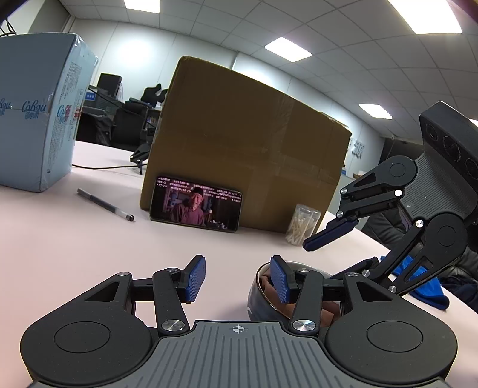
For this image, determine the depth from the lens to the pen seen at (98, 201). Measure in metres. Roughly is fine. about 0.33 metres
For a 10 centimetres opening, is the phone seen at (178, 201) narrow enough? yes
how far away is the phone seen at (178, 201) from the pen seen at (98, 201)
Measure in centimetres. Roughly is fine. about 14 centimetres
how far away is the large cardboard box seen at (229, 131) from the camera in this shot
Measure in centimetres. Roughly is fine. about 38 centimetres
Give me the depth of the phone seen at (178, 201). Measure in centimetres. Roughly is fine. about 37 centimetres
